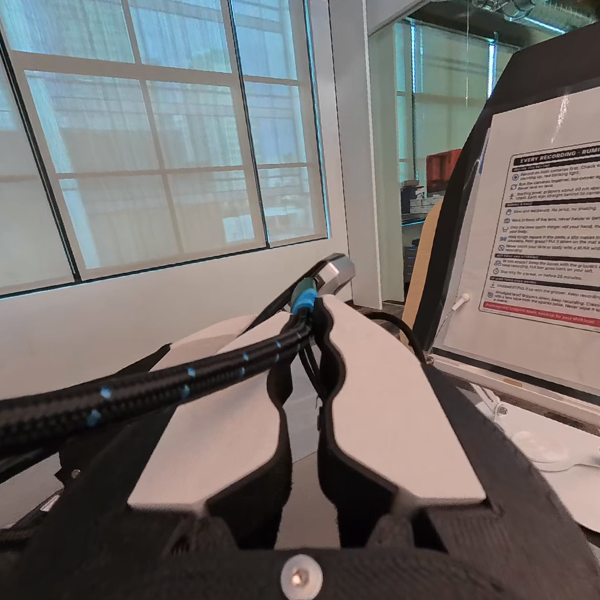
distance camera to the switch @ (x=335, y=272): 19.3 cm
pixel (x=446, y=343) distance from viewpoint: 45.1 cm
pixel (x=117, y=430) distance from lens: 20.7 cm
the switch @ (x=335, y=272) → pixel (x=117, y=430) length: 15.7 cm
